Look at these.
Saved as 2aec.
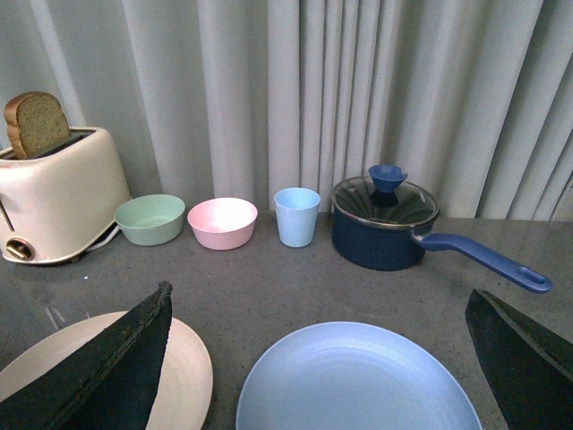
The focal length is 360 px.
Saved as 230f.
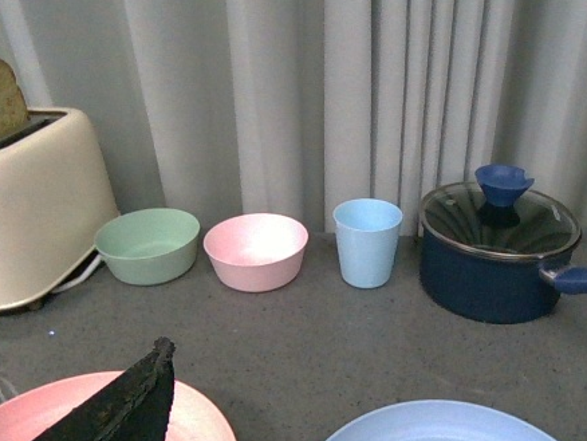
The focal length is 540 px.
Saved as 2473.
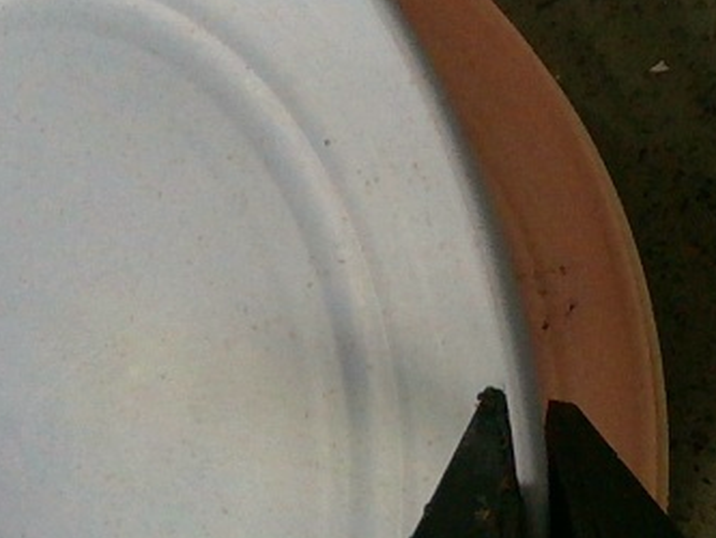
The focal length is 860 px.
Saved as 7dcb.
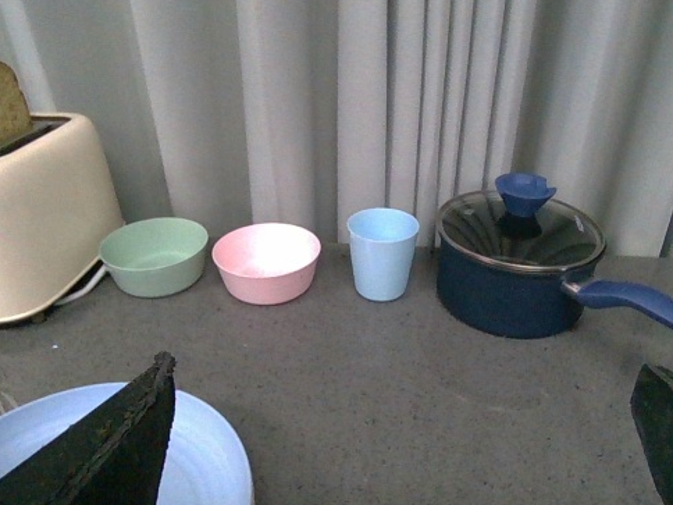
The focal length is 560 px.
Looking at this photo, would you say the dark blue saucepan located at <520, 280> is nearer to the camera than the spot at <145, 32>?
Yes

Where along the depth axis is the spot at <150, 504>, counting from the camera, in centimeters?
The camera sees the spot at <150, 504> at a depth of 9.0 centimeters.

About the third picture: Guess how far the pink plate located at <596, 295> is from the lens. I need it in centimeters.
Relative to the camera, the pink plate located at <596, 295> sits at a depth of 13.8 centimeters.

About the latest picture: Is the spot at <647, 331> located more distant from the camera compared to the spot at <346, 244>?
No

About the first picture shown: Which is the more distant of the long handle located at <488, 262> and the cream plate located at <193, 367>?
For the long handle located at <488, 262> versus the cream plate located at <193, 367>, the deeper object is the long handle.

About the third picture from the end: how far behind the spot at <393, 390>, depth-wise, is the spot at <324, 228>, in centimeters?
Along the optical axis, the spot at <324, 228> is offset behind the spot at <393, 390> by 26.8 centimeters.

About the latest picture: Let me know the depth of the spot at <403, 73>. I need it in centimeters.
The spot at <403, 73> lies at roughly 58.2 centimeters from the camera.

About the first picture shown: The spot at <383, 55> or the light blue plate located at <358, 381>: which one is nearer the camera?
Out of the spot at <383, 55> and the light blue plate located at <358, 381>, closest to the camera is the light blue plate located at <358, 381>.

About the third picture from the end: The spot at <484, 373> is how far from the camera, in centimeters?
The camera sees the spot at <484, 373> at a depth of 46.3 centimeters.

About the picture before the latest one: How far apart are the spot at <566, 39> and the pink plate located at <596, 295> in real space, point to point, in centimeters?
The distance from the spot at <566, 39> to the pink plate located at <596, 295> is 5.7 centimeters.

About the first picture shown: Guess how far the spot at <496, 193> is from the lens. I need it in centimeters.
The estimated depth of the spot at <496, 193> from the camera is 66.9 centimeters.

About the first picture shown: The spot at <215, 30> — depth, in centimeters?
Relative to the camera, the spot at <215, 30> sits at a depth of 52.9 centimeters.

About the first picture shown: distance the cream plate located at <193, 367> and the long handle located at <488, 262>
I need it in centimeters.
Going straight from the cream plate located at <193, 367> to the long handle located at <488, 262> covers 36.1 centimeters.

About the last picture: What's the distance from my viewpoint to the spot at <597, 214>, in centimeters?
The depth of the spot at <597, 214> is 68.4 centimeters.

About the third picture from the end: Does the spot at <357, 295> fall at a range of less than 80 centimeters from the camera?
Yes

